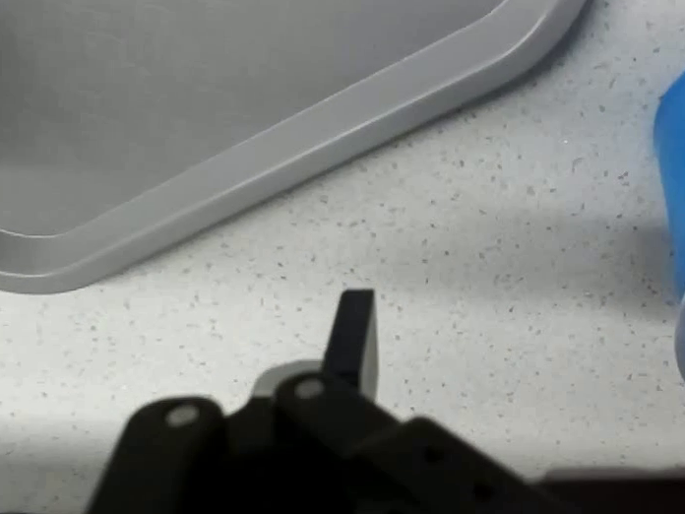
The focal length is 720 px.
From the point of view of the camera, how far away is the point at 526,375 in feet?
1.14

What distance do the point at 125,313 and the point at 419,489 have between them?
0.955 feet

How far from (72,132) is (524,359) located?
222 millimetres

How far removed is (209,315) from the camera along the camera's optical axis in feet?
1.15

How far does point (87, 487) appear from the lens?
1.425ft

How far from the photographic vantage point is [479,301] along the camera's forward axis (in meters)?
0.33

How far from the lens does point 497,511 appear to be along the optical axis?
3.12 inches

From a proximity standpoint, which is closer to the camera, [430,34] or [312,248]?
[430,34]

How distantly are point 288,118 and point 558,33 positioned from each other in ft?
0.35

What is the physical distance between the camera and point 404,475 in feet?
0.29

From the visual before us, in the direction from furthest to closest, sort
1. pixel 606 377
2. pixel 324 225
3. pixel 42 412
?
pixel 42 412, pixel 606 377, pixel 324 225

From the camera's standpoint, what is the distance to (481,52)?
0.25 m

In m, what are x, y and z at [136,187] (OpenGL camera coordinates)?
(-0.084, 0.029, -0.309)

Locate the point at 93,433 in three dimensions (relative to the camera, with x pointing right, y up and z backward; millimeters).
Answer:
(-131, -94, -407)

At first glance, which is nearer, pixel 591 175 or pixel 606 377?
pixel 591 175

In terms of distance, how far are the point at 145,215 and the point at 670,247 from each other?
0.729 feet

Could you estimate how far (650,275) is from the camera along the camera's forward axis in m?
0.30

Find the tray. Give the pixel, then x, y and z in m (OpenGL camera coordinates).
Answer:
(221, 54), at (-0.044, 0.075, -0.271)
